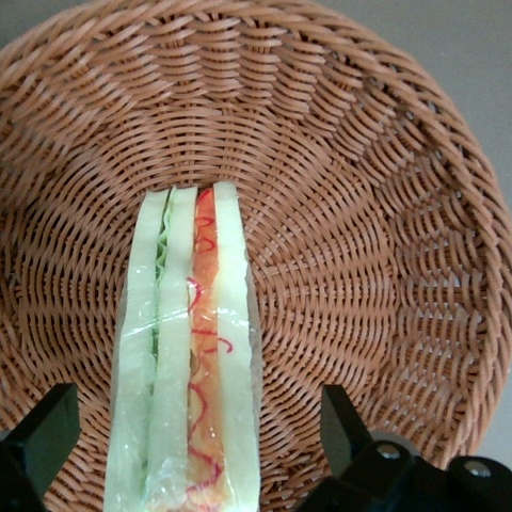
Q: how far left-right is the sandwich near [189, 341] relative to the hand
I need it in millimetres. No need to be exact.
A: Seen from the wrist camera, the sandwich near [189, 341] is offset from the fingertips by 4 millimetres left.
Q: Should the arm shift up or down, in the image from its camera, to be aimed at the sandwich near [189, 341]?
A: As shown by the wrist cam, the gripper reaches the sandwich near [189, 341] in aim by moving up.
